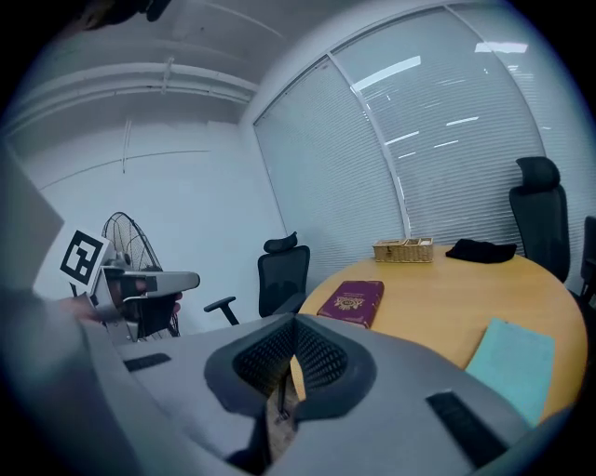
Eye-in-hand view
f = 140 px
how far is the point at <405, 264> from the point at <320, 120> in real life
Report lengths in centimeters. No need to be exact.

Straight line: 111 centimeters.

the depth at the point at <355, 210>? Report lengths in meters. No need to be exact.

Around 0.93 meters.

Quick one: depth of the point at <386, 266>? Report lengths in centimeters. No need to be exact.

63 centimeters.

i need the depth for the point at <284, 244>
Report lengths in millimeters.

That's 1169 millimeters.

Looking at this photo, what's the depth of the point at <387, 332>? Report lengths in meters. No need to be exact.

0.29 meters from the camera.

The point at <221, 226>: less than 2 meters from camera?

yes

